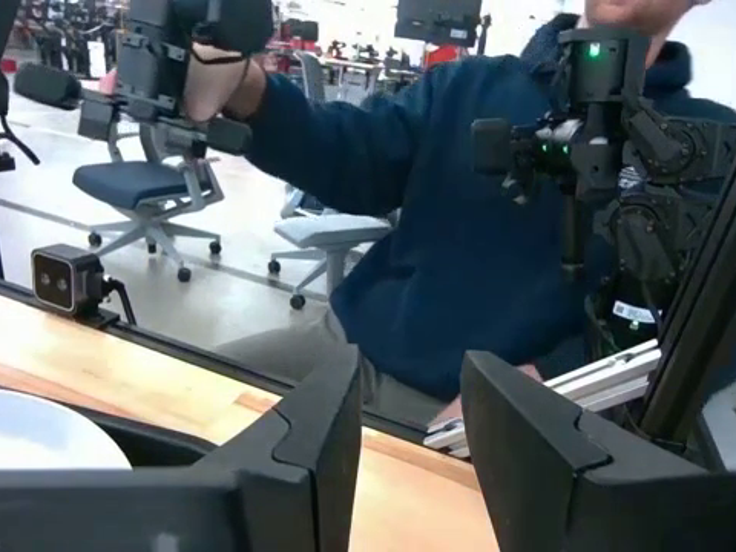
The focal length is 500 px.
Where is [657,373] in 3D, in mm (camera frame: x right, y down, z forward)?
(153, 52, 261)

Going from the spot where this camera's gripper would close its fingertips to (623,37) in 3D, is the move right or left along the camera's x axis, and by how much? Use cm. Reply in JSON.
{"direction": "right", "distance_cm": 18.7}

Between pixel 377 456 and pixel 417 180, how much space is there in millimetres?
338

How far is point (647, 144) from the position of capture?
0.408 meters

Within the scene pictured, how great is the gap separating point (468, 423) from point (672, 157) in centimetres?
40.4

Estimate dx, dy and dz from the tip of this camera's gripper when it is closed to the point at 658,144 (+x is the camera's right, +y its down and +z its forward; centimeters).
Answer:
(22.9, -12.8, 29.7)

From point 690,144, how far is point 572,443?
1.438ft

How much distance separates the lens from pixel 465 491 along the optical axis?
0.283 m

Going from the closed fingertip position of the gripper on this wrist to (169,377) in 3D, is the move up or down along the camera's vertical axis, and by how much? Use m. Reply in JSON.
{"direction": "down", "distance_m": 0.046}

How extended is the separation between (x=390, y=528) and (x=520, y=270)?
0.325m

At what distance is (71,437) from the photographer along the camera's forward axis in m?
0.246

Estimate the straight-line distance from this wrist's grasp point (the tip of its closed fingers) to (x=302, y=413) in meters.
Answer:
0.042

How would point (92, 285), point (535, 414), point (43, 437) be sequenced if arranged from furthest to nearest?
1. point (92, 285)
2. point (43, 437)
3. point (535, 414)

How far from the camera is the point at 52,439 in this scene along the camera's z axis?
0.806 feet

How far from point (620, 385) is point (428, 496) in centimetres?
12.5

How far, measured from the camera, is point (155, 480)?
0.035 m

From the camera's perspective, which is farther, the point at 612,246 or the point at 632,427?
the point at 612,246

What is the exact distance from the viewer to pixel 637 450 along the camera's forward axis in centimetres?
6.2

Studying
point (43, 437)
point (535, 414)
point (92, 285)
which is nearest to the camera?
point (535, 414)

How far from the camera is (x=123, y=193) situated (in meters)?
1.544

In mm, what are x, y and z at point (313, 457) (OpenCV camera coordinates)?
(-7, 22, 60)

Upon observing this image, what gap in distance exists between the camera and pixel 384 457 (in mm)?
294

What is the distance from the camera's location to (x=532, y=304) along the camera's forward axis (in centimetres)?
50.2

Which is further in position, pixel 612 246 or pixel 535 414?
pixel 612 246

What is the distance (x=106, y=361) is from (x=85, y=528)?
32.3 cm

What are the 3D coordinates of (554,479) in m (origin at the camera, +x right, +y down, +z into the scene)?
(0.024, 0.026, 0.063)
